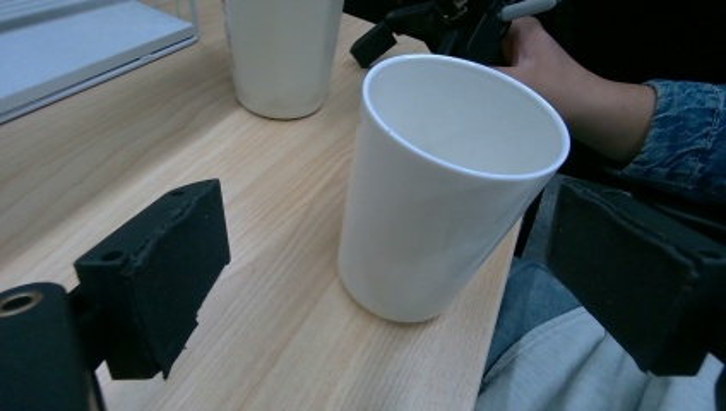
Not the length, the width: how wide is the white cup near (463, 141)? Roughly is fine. 6 cm.
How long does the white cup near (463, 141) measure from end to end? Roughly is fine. 11 cm.
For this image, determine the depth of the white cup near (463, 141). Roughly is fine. 16 cm.
